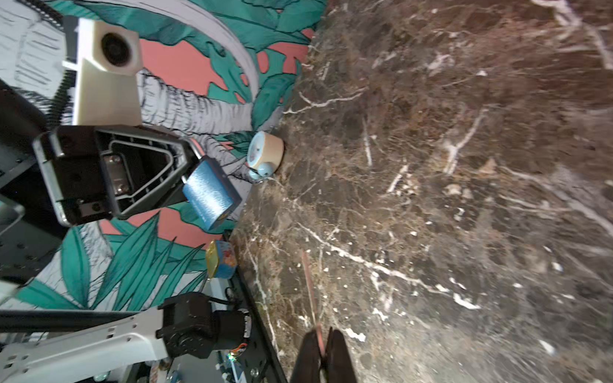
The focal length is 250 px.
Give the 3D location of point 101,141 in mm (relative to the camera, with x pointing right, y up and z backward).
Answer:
(-153, 34, -197)

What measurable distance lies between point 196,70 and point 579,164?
0.659m

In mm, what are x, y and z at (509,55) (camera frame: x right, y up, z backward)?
(205, 128, -244)

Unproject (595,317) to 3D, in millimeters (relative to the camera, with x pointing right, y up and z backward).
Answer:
(192, -78, -151)

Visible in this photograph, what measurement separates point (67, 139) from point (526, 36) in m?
0.400

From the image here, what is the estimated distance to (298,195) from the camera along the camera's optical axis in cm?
48.3

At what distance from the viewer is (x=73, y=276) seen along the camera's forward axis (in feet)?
2.018

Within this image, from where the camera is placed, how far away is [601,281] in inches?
6.05

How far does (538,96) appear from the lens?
0.214 m

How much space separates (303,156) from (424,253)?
0.311 metres

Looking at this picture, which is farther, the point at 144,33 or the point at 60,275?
the point at 60,275

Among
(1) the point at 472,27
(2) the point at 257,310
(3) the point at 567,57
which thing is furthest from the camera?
(2) the point at 257,310

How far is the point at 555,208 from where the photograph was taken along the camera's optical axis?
0.600ft

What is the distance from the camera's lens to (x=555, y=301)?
168mm

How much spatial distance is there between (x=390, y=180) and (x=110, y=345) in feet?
1.471

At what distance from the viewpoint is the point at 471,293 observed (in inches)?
8.30

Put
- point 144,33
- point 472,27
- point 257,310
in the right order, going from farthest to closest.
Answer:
point 144,33, point 257,310, point 472,27

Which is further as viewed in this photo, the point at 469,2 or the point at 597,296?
the point at 469,2

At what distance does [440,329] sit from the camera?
8.73 inches

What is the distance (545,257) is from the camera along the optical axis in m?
0.179

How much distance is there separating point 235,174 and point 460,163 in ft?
1.909

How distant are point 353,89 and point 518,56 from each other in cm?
23.9

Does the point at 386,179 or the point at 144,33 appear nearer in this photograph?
the point at 386,179
